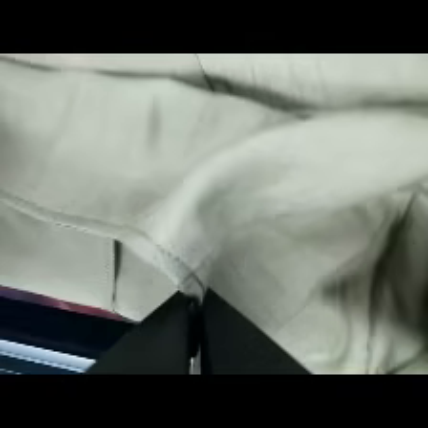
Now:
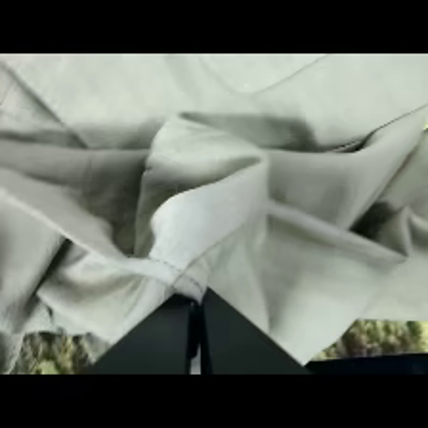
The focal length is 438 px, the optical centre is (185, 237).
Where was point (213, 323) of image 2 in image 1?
on the gripper
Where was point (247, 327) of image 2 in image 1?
on the gripper
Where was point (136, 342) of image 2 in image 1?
on the gripper
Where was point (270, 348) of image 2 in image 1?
on the gripper
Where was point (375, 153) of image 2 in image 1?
out of view
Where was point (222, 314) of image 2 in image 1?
on the gripper
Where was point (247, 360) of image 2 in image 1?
on the gripper
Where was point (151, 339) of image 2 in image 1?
on the gripper
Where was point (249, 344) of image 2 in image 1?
on the gripper
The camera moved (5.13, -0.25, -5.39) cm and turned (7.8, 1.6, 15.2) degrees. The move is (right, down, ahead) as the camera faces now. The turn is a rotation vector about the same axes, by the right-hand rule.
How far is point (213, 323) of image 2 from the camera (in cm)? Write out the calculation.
In image 1: it moves with the camera, so can't triangulate
Depth by eye ≈ 12.7 cm
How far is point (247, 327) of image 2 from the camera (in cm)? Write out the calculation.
In image 1: it moves with the camera, so can't triangulate
Depth by eye ≈ 12.3 cm
